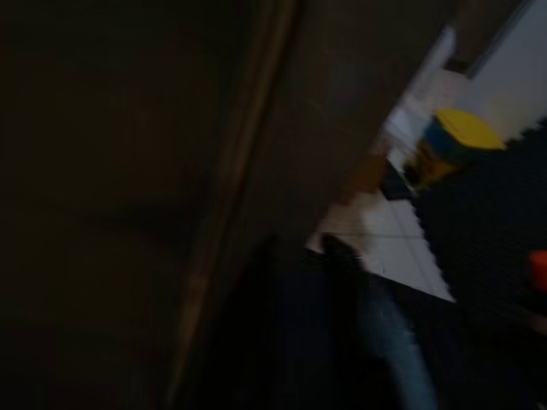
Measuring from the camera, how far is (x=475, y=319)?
3.152 feet

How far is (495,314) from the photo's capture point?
937mm

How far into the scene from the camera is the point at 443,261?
42.12 inches

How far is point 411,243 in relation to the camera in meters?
1.105

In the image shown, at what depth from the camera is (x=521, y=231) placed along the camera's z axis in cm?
95.3

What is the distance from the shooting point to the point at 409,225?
1149 mm

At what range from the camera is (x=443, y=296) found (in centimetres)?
101.0

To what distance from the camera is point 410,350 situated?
0.072 metres

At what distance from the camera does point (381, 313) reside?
0.248ft
